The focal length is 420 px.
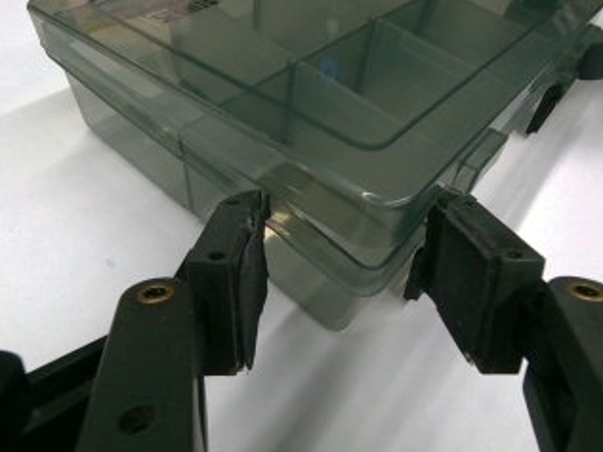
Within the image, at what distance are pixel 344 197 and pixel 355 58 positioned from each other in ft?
0.33

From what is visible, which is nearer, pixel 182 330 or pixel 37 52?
pixel 182 330

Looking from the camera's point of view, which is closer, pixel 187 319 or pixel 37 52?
pixel 187 319

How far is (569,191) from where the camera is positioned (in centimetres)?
17.8

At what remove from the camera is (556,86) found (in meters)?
0.18

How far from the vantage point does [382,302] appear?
5.29 inches

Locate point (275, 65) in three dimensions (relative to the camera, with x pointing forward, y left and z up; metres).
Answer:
(0.123, 0.008, 0.048)

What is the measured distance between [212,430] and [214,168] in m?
0.07

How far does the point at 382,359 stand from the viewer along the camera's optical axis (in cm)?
12.3

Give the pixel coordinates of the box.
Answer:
(296, 111)

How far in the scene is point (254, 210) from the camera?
0.297 feet

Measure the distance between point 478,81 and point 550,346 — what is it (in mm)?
84

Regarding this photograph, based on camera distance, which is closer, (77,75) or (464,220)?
(464,220)

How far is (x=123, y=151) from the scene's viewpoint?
0.15 m

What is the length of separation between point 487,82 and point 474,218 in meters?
0.06

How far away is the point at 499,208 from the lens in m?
0.17

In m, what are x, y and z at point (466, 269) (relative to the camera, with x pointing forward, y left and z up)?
(0.081, -0.033, -0.009)

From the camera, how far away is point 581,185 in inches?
7.12
